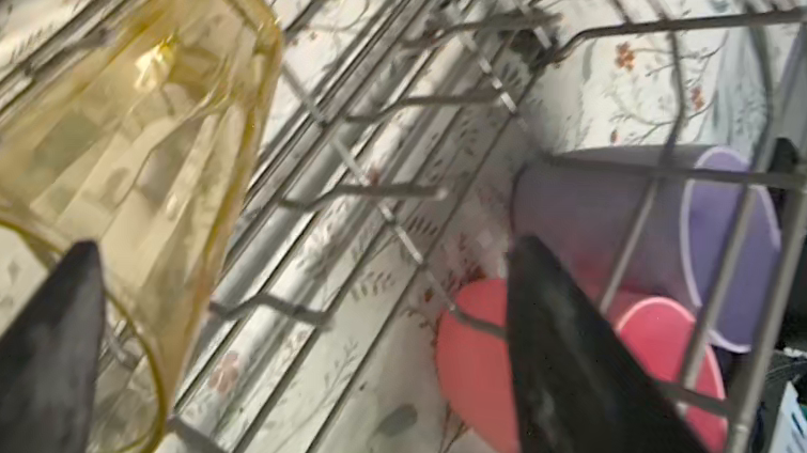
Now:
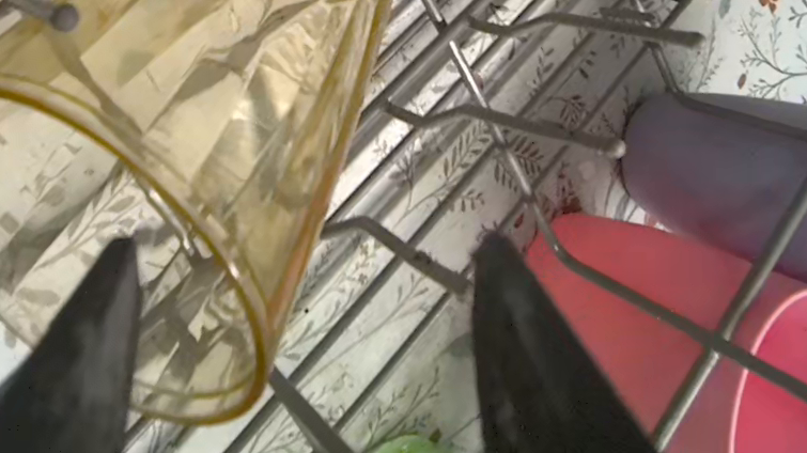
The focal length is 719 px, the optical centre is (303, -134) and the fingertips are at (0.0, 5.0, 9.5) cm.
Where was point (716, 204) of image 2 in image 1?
[581, 244]
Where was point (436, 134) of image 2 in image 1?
[338, 223]
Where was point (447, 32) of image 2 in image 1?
[330, 130]
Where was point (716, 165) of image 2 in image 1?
[579, 210]
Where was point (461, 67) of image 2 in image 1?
[343, 157]
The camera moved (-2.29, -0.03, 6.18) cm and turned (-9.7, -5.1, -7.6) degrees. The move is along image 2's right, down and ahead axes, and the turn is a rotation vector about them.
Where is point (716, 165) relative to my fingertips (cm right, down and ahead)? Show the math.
Same point in image 1: (579, 210)
Lens distortion: small
Without the rotation = (579, 210) rotated by (9.7, 5.1, 7.6) degrees = (594, 115)
Shift in x = 594 - 716 = -122 px
Pixels from centre = 594 - 303 = 291 px
Depth = (focal length * move right - pixels from centre * move ahead) / shift = (719 * (-2.29) - 291 * 6.18) / (-122) = (-1646.51 - 1798.38) / (-122) = -3444.89 / (-122) = 28.2 cm
Right of the camera ≈ 16.2 cm
Down from the camera ≈ 11.0 cm
Offset = (right, down, depth) - fingertips = (16.2, 11.0, 28.2) - (0.0, 5.0, 9.5) = (16.2, 6.0, 18.7) cm
Between the fingers? no
